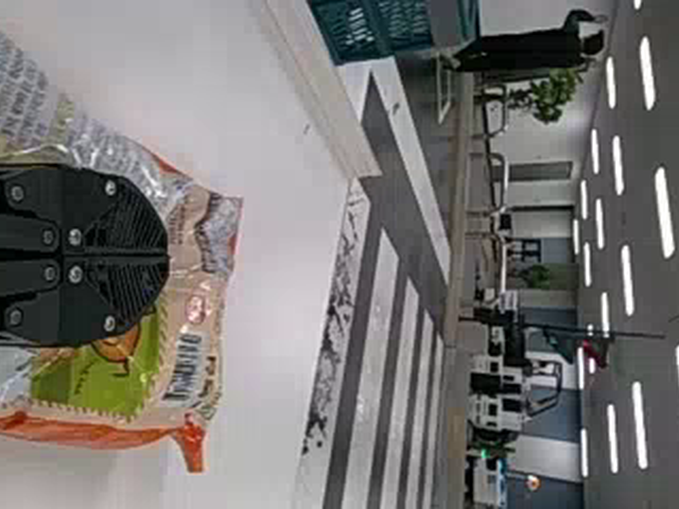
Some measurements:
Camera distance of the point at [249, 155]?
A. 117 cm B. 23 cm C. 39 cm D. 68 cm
C
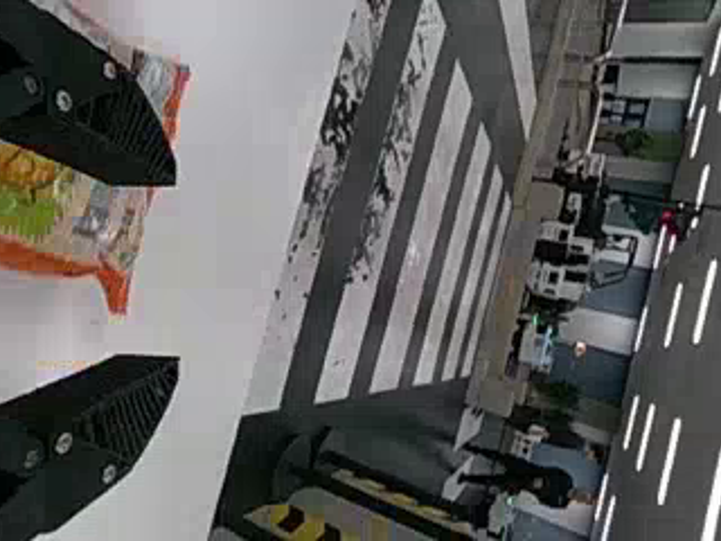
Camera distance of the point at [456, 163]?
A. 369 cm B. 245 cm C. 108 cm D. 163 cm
A
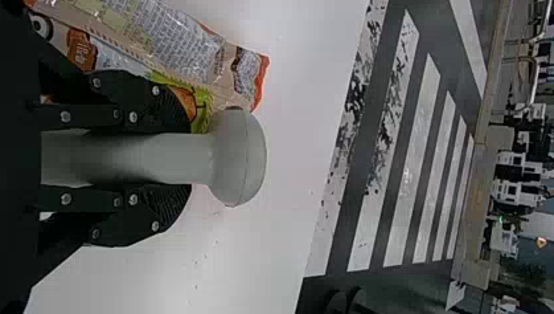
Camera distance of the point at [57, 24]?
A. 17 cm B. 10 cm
A
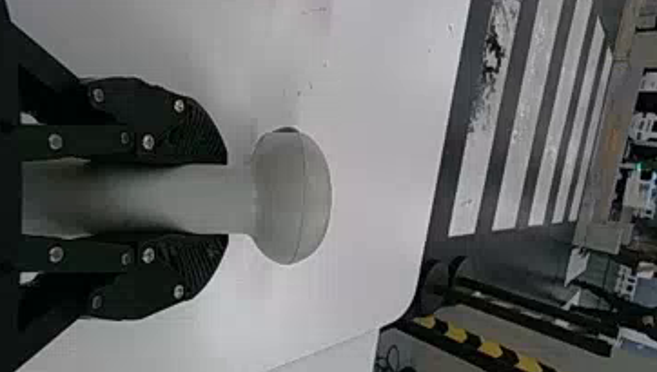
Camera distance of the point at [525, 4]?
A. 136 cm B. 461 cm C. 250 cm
C
